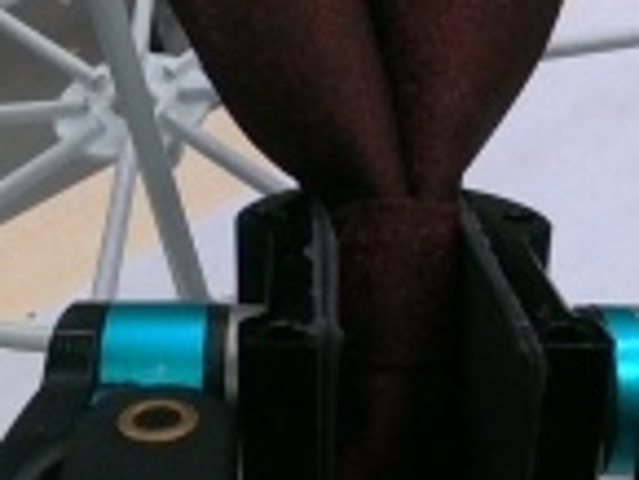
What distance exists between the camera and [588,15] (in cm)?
49.6

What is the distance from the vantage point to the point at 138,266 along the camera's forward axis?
1.324 ft

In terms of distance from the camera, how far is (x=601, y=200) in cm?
41.5

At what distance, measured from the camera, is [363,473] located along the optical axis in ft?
0.303

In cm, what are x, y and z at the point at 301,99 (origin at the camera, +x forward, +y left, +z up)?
(9.3, 0.2, 1.4)

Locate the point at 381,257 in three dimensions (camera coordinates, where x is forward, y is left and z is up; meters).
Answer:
(0.095, -0.006, -0.002)

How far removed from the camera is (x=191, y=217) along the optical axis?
422mm

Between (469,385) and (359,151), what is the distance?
0.025 m

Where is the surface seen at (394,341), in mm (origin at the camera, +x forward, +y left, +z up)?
(94, -7, -10)

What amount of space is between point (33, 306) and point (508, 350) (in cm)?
34.7

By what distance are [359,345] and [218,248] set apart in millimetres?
316

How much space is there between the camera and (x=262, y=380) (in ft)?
0.253

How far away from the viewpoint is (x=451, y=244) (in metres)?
0.097

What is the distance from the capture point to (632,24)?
491mm

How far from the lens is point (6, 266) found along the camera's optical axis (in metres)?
0.419
